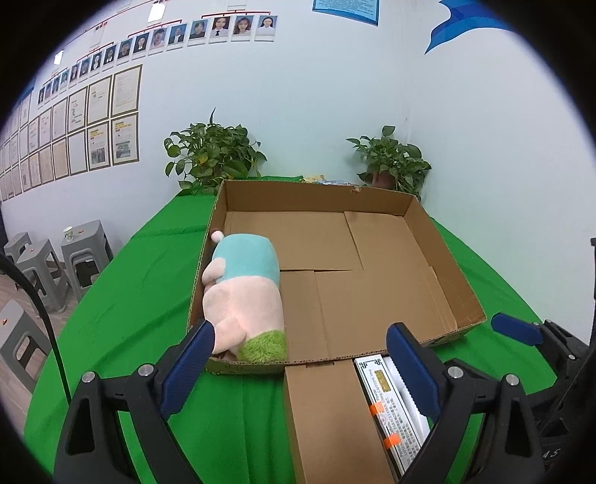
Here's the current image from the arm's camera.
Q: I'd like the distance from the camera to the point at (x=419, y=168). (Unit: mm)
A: 1011 mm
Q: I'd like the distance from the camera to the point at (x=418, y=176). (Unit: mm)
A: 1075 mm
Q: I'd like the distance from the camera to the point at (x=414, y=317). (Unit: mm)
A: 352 mm
